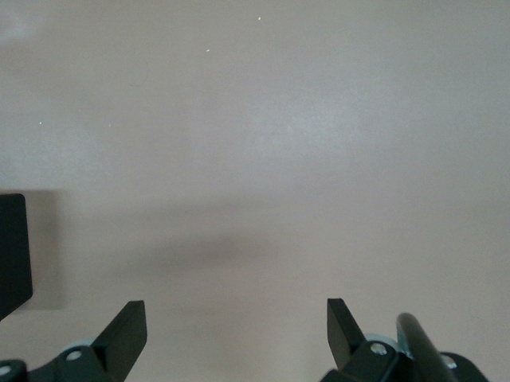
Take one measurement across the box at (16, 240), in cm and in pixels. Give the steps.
True size ≈ 22.5 cm
Edges: (16, 193), (16, 309)
Size in pixels = 309 − 193 = 116 px
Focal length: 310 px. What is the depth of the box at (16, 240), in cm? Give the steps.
Distance from the camera = focal length × true size / size in pixels = 310 × 22.5 / 116 = 60.1 cm
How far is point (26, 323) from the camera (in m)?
0.650
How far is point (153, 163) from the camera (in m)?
0.605
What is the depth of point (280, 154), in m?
0.598
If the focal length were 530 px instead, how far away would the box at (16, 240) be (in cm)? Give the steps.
Distance from the camera = focal length × true size / size in pixels = 530 × 22.5 / 116 = 102.8 cm
